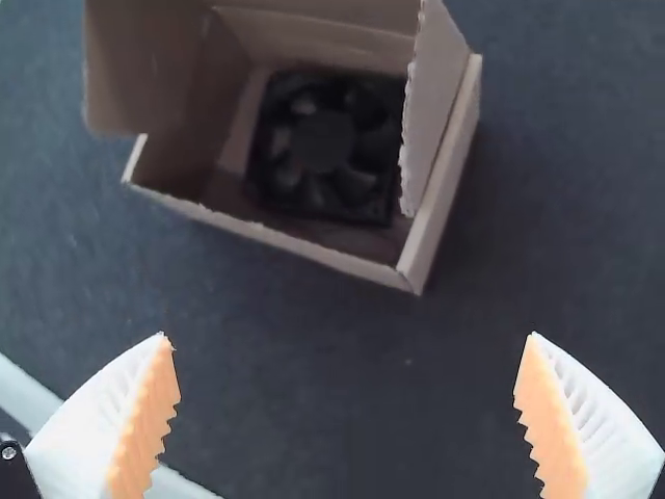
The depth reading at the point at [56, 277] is 41.7 cm.
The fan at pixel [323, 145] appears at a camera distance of 34.8 cm.
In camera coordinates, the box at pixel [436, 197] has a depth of 27.3 cm.
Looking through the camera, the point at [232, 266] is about 38.3 cm away.
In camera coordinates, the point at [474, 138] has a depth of 36.4 cm.
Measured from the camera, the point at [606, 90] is 35.0 cm away.
